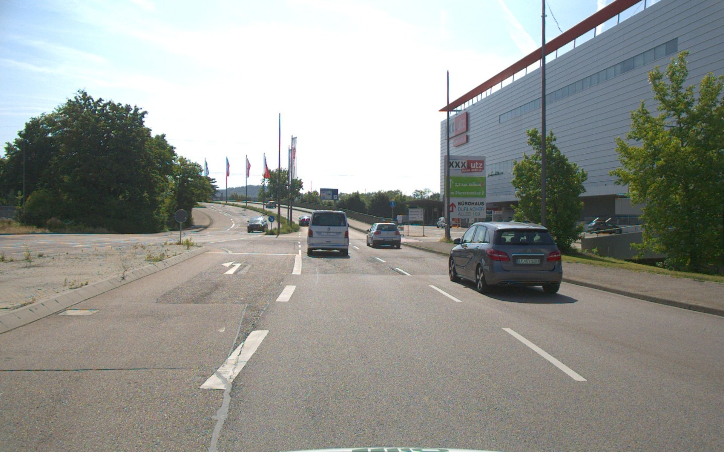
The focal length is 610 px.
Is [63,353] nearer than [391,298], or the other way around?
[63,353]

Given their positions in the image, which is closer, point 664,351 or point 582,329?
point 664,351

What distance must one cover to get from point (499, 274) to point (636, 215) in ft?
47.5

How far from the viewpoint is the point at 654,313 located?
10.3 metres

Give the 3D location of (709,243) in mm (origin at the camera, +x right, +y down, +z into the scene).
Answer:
(12891, 753, 22954)

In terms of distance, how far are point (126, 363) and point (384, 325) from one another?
3.67 metres

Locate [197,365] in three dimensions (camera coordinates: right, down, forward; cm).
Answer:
(-177, 142, 631)

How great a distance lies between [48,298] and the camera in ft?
32.3

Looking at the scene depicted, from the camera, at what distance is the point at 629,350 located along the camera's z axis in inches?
288

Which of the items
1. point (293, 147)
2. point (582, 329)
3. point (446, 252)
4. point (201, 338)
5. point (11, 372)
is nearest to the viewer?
point (11, 372)

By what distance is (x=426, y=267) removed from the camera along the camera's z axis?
64.6 ft

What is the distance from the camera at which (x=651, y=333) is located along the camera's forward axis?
8.38 meters

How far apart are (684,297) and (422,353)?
7.39 metres

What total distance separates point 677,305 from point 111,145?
6815 cm

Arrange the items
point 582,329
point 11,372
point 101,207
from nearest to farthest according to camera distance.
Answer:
point 11,372 < point 582,329 < point 101,207

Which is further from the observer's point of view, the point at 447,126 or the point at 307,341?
the point at 447,126

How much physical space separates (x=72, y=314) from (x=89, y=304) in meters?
1.18

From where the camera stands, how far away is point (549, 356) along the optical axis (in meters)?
6.93

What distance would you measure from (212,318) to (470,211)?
1394 inches

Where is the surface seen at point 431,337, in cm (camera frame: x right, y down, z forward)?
(82, 142, 788)

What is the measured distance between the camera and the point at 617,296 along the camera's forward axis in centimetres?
1269

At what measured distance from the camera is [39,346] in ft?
23.3

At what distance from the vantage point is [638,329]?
870 centimetres
